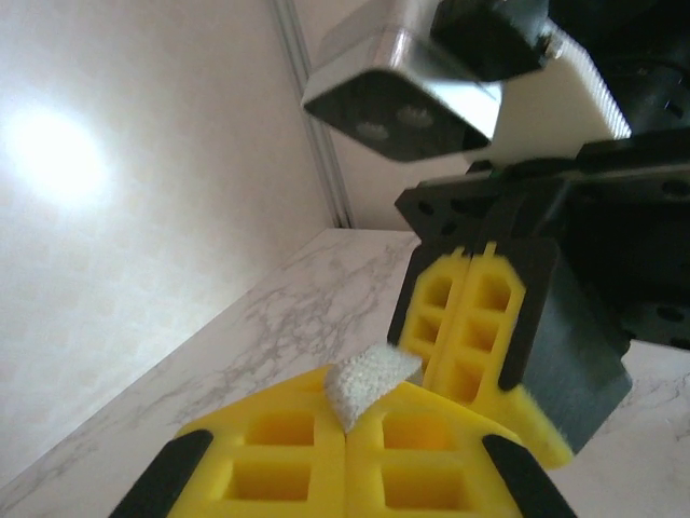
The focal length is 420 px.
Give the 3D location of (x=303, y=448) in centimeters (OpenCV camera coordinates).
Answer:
(-0.6, 2.8, 6.2)

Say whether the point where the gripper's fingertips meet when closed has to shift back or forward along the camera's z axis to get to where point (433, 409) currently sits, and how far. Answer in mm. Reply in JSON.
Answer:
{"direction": "back", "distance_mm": 23}

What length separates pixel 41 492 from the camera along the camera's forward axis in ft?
1.539

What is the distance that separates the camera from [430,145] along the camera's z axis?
0.108 metres

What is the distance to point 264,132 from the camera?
30.21 inches

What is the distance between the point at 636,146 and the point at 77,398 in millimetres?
649

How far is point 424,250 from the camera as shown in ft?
0.467

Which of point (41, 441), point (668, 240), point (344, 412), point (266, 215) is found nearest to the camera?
point (344, 412)

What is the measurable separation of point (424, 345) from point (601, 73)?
11.6 centimetres

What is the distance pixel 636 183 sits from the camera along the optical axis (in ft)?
0.339

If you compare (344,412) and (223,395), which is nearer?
(344,412)

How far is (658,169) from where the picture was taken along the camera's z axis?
0.323ft

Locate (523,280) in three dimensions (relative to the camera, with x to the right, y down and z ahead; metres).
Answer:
(0.046, 0.006, 0.107)

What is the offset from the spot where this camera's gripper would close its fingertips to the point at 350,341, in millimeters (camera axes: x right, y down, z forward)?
(9, 83, 469)

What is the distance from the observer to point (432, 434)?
0.238 feet

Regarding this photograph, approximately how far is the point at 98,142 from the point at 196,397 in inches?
13.89

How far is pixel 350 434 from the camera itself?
0.065m

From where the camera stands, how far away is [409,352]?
0.422 feet

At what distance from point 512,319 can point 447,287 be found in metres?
0.028

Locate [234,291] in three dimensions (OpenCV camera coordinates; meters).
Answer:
(-0.192, 0.061, 0.744)

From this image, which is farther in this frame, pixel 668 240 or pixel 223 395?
pixel 223 395

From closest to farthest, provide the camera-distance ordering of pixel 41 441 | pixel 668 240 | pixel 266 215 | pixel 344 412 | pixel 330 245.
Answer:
1. pixel 344 412
2. pixel 668 240
3. pixel 41 441
4. pixel 266 215
5. pixel 330 245

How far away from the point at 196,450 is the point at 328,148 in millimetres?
855

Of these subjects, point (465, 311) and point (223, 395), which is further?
point (223, 395)

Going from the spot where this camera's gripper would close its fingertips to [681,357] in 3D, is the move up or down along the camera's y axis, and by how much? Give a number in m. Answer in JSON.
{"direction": "down", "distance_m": 0.068}

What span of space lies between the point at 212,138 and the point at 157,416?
16.57 inches

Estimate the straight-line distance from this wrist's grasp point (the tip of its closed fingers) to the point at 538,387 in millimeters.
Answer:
46
